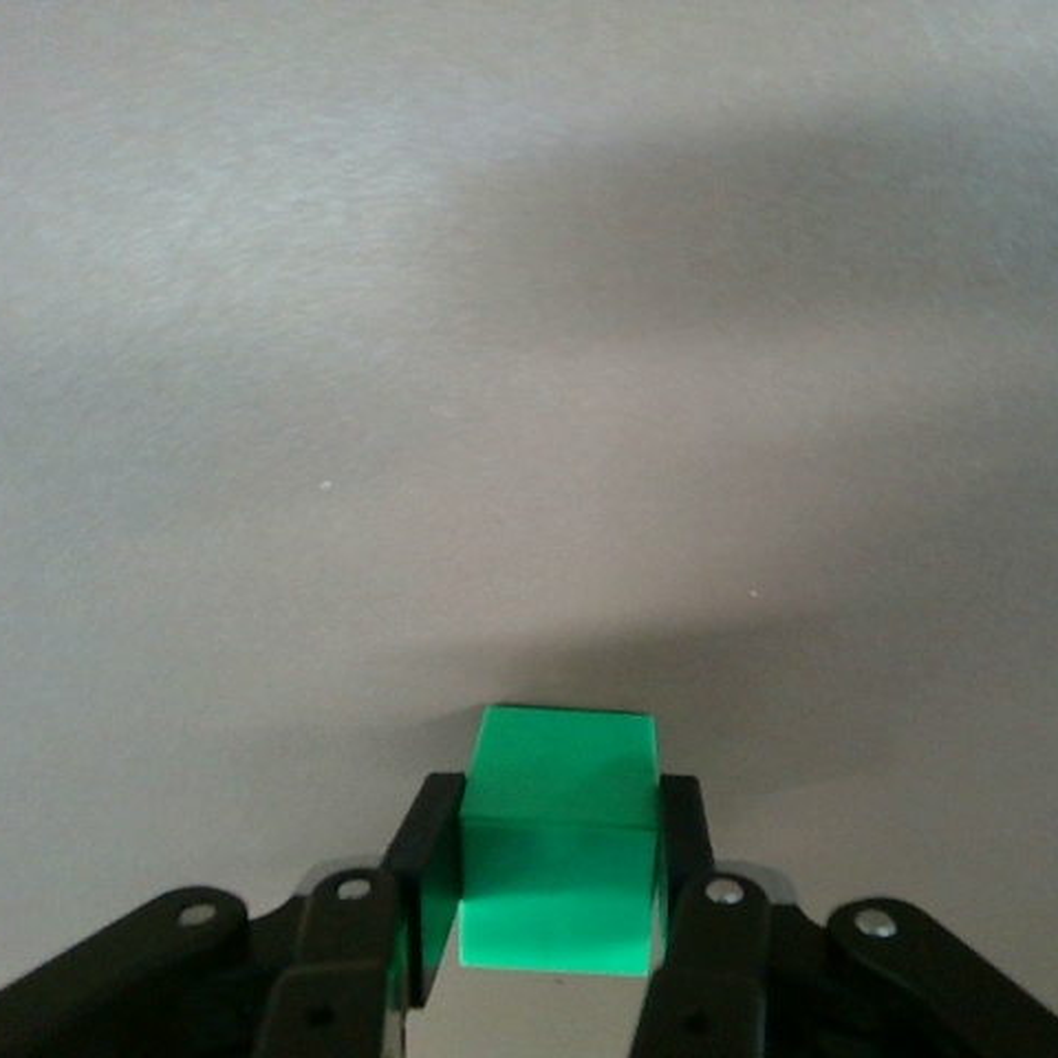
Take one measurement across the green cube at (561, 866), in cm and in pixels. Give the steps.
Actual size ≈ 4.9 cm
Edges: (559, 972), (565, 709)
Size in pixels = √((565 − 559)² + (972 − 709)²) = 263 px
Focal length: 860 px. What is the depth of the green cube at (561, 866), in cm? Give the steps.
Depth = focal length × actual size ÷ size in pixels = 860 × 4.9 ÷ 263 = 16.0 cm
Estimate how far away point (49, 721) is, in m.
0.185
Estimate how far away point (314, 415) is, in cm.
16.0
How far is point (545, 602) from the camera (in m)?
0.171
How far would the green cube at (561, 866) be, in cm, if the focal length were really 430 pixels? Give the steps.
Depth = focal length × actual size ÷ size in pixels = 430 × 4.9 ÷ 263 = 8.0 cm
